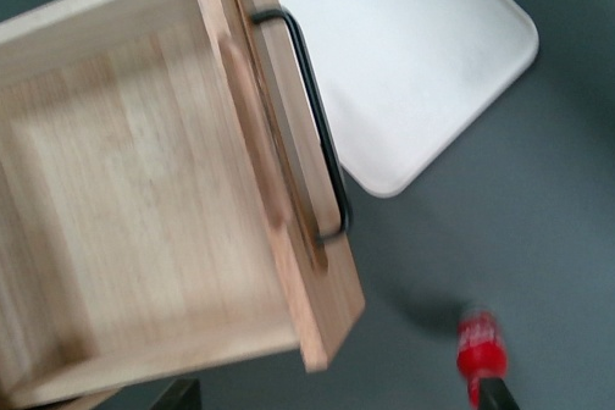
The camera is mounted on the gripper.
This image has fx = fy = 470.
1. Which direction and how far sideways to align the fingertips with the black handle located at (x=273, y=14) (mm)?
46 left
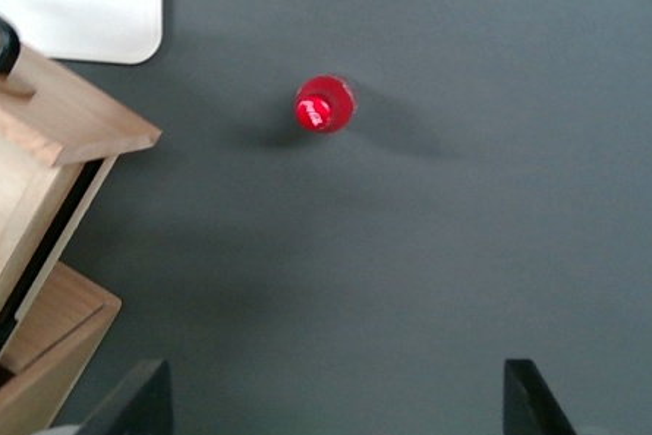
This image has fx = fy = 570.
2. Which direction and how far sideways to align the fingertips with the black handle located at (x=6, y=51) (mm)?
222 left
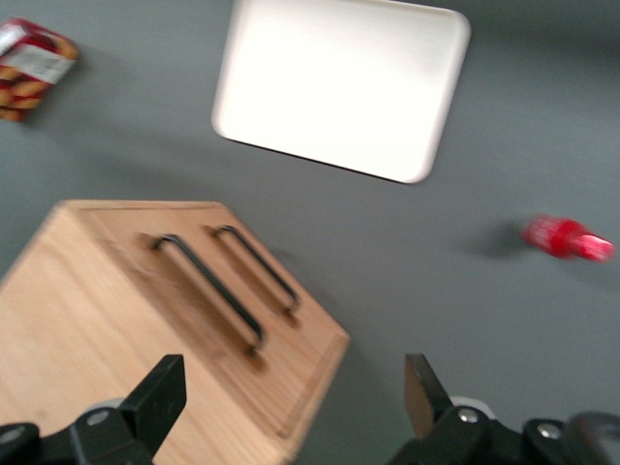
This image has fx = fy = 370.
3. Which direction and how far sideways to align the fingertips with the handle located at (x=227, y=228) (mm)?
123 left
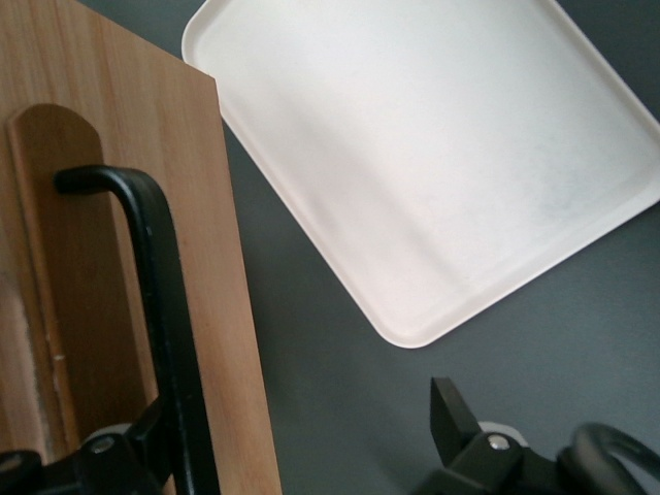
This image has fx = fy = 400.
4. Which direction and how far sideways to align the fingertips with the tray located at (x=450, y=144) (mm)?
106 right
